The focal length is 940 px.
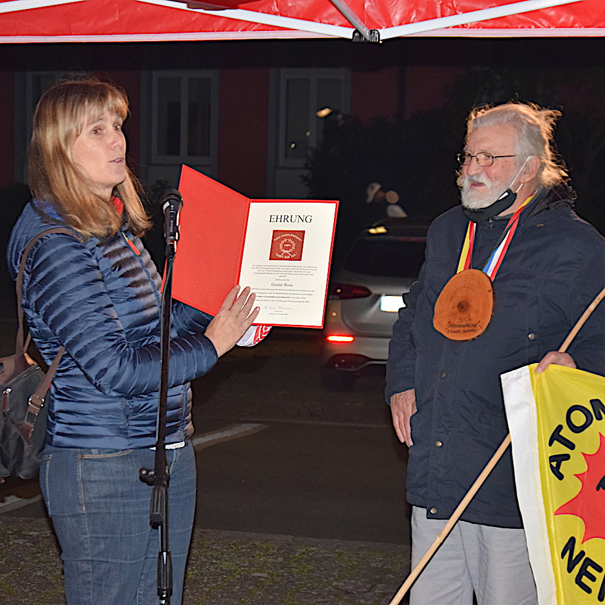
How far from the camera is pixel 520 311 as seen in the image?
3.26m

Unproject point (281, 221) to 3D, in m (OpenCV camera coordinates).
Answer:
(-0.07, -0.27, 3.12)

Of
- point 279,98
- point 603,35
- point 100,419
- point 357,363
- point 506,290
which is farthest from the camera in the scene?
point 279,98

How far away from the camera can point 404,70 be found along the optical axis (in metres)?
22.5

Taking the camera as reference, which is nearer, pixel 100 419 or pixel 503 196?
pixel 100 419

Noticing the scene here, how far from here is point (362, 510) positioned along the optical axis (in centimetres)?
668

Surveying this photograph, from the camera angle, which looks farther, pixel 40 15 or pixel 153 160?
pixel 153 160

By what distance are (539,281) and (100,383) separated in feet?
5.09

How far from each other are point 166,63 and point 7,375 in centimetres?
2262

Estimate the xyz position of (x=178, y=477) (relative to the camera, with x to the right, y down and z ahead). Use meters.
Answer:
(-0.39, 0.55, 2.97)

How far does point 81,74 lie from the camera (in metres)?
3.33

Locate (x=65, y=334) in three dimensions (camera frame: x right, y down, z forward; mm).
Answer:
(-667, 90, 2645)

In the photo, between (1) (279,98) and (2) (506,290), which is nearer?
(2) (506,290)

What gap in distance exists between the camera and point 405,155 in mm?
20891

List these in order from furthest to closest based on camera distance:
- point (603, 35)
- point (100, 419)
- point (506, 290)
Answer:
1. point (603, 35)
2. point (506, 290)
3. point (100, 419)

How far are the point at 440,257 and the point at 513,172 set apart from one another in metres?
0.42

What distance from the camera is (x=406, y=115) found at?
22.4 m

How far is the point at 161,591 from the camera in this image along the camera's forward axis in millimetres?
2576

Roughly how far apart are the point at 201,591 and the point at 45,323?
9.15 ft

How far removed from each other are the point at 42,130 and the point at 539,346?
1.81 metres

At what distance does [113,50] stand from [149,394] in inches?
926

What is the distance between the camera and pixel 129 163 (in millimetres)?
3461

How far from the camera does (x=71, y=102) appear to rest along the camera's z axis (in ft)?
9.29
